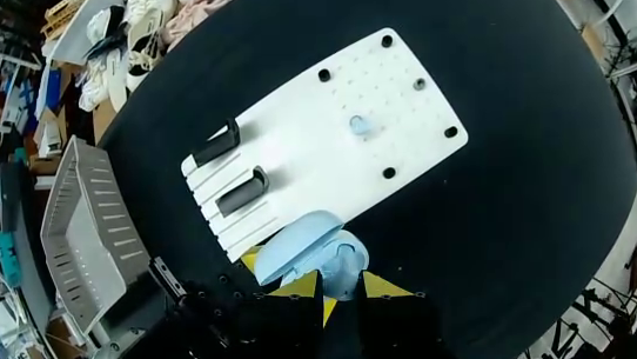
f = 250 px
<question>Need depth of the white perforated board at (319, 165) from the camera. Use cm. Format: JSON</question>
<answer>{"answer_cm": 24.9}</answer>
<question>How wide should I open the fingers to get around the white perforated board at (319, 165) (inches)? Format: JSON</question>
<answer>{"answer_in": 6.1}</answer>
